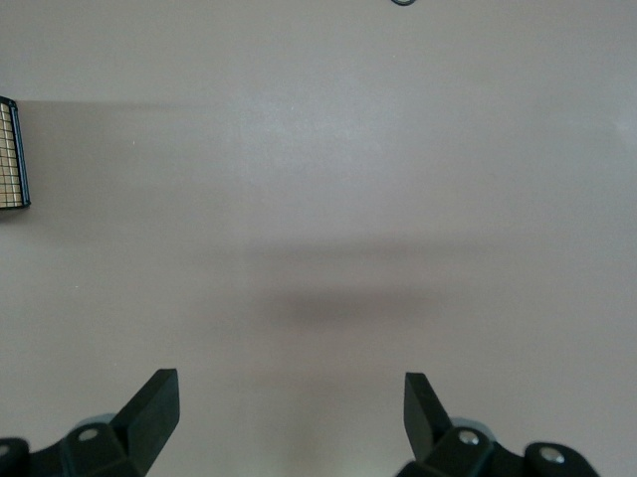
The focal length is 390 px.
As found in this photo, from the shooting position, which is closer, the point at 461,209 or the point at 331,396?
the point at 461,209

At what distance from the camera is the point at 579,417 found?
24.46 inches

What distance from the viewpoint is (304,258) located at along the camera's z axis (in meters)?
0.589

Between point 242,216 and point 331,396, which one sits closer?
point 242,216

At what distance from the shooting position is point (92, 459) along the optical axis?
0.318ft

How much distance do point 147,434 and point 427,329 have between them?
1.753 feet

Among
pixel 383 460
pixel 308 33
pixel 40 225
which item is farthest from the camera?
pixel 383 460

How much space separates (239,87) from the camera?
0.554 meters

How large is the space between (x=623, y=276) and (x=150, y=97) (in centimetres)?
76.1

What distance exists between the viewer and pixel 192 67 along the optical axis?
55.1 cm

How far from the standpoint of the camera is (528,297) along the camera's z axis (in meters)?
0.593

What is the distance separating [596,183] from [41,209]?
2.747ft

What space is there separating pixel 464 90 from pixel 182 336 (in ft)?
1.857

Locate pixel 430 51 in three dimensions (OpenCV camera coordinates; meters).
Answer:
(0.155, -0.268, 0.543)

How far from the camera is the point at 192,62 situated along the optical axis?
550 mm

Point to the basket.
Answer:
(11, 154)

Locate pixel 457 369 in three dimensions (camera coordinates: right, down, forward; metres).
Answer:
(0.217, 0.207, 0.612)

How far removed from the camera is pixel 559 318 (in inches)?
23.50
